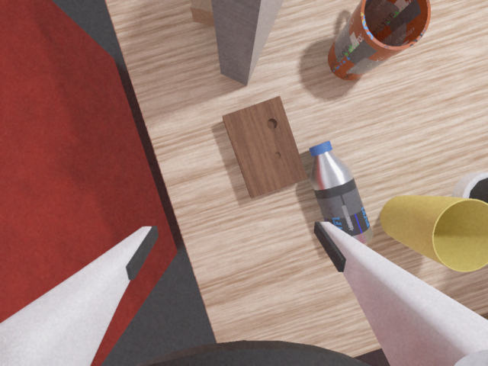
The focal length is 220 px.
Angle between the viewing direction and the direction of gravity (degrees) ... 4
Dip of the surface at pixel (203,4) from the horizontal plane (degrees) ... 1
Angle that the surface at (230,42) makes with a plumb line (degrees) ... 0
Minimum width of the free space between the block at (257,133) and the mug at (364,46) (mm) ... 97
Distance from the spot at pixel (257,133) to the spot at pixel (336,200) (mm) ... 141
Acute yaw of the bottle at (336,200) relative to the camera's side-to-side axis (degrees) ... 69
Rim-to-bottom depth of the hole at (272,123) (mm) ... 6
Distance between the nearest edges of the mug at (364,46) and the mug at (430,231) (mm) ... 184
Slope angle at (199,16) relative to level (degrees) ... 90
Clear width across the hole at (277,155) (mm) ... 10
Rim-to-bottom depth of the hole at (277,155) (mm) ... 3
